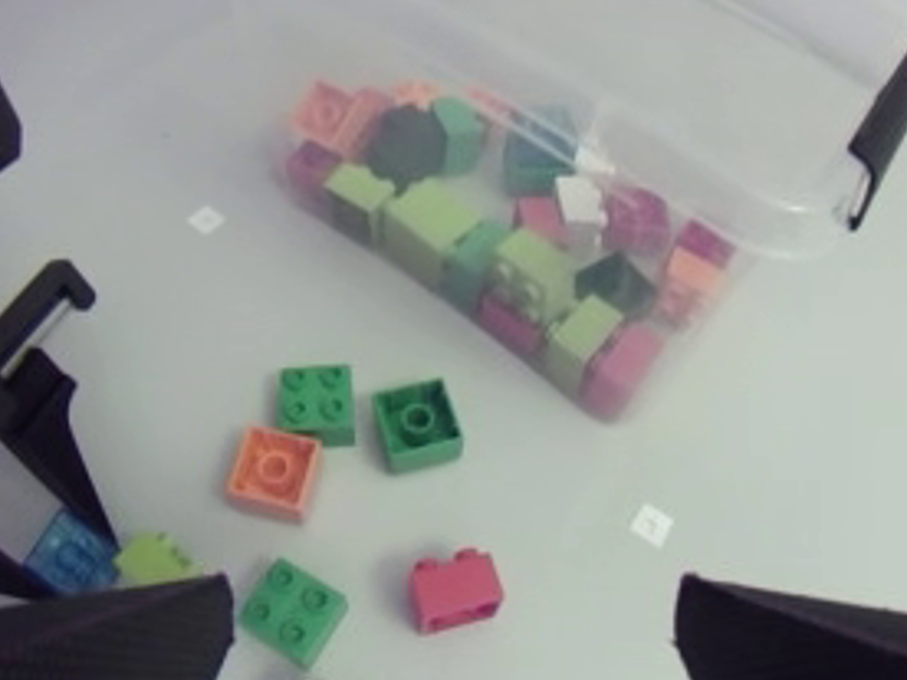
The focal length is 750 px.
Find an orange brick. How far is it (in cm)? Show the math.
Position in the image: (271, 487)
Edges: (264, 510), (283, 434)
Apparent span = sqrt((283 - 264)^2 + (510 - 434)^2) = 78 px
True span: about 3.3 cm
Depth = focal length * true span / apparent span = 750 * 3.3 / 78 = 31.7 cm
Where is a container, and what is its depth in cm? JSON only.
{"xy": [593, 93], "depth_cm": 19.1}
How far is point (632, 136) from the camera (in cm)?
18.9
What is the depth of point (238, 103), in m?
0.440
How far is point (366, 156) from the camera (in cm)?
31.7
